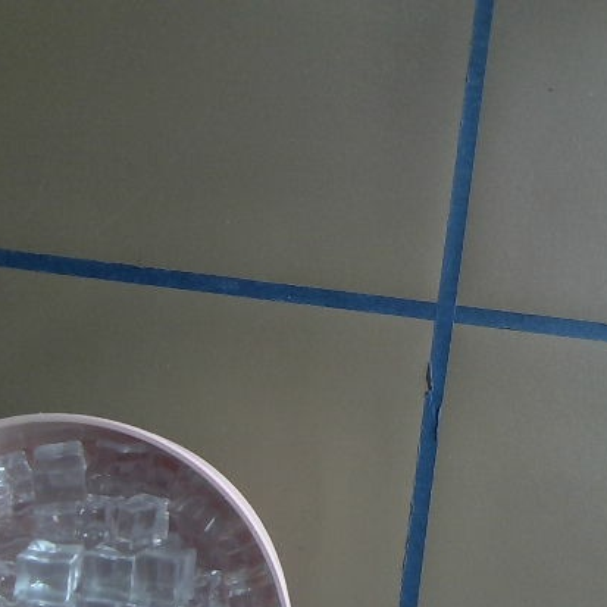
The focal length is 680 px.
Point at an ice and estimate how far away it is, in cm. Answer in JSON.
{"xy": [58, 463], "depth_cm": 32.6}
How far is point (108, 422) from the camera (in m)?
0.282
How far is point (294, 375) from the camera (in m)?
0.379
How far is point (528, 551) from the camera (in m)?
0.377
